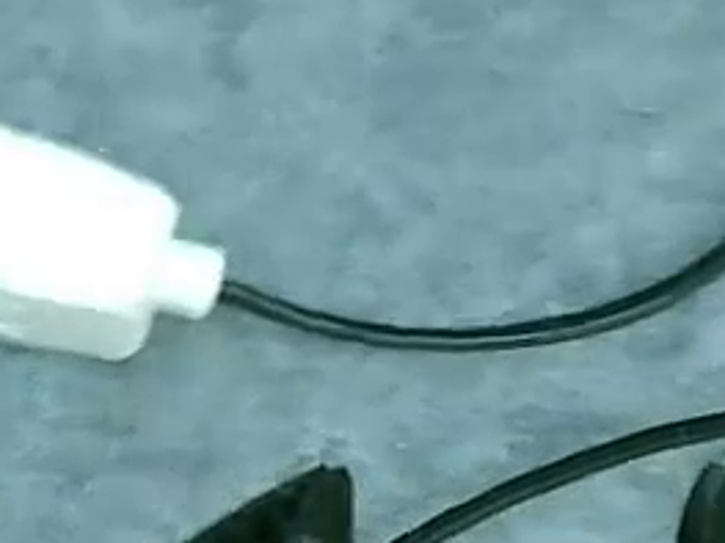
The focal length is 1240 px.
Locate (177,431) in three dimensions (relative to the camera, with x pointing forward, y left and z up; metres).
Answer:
(0.204, 0.030, -0.026)

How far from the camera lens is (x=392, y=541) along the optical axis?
212mm

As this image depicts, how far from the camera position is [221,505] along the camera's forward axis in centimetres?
21.2

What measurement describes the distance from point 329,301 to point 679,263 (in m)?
0.053

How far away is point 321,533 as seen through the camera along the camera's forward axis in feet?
0.368

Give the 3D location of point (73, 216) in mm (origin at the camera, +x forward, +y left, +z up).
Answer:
(168, 38, 7)

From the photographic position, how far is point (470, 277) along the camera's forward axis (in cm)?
18.6

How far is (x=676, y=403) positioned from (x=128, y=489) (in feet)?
0.302

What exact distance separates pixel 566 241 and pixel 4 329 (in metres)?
0.085

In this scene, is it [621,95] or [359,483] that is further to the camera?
[359,483]

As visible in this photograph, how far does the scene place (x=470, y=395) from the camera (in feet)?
0.645

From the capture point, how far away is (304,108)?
0.174 m

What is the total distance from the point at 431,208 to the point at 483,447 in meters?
0.044

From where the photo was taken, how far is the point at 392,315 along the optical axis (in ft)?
0.625

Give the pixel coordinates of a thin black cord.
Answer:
(629,447)

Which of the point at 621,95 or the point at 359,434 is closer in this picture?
the point at 621,95

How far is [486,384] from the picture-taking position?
0.195 meters

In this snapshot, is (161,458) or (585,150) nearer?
(585,150)
